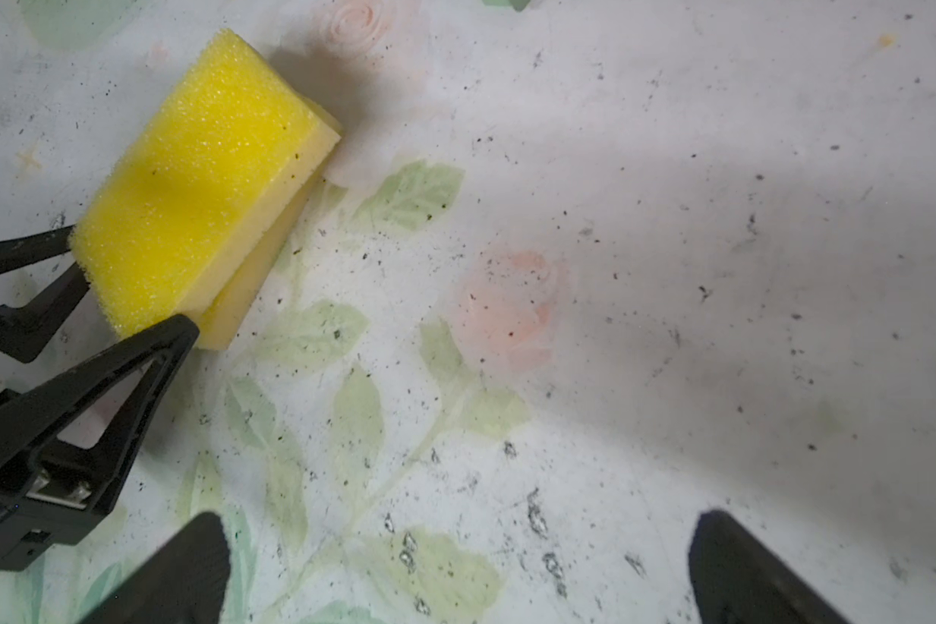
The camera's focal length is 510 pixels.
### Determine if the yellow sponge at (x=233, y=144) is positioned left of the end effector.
Yes.

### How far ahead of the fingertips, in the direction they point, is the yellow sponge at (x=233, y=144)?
13.9 cm in the pointing direction.

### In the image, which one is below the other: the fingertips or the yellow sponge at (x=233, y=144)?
In the image, the fingertips are below the yellow sponge at (x=233, y=144).

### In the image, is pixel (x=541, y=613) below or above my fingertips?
In the image, pixel (x=541, y=613) is below the fingertips.

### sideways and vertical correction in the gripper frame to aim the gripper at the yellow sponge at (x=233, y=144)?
You'd move 8.9 cm to the left and 3.0 cm up.

